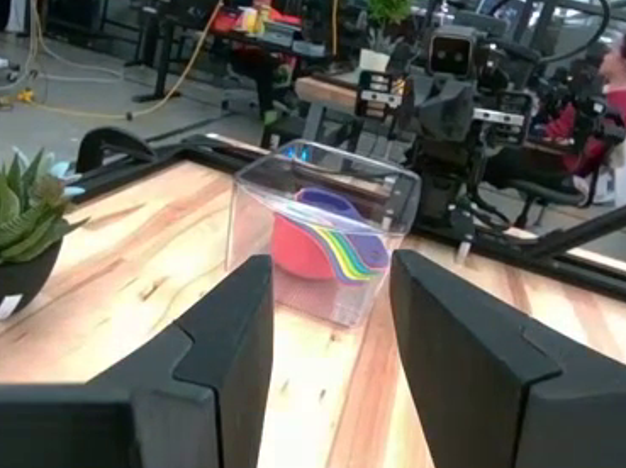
Does the basket near (258, 217) lie on the left-hand or right-hand side of the gripper?
Answer: Left.
If the gripper moves 60 centimetres in the direction it points, is it still short of the basket near (258, 217), or not? Return a boolean.
Answer: False
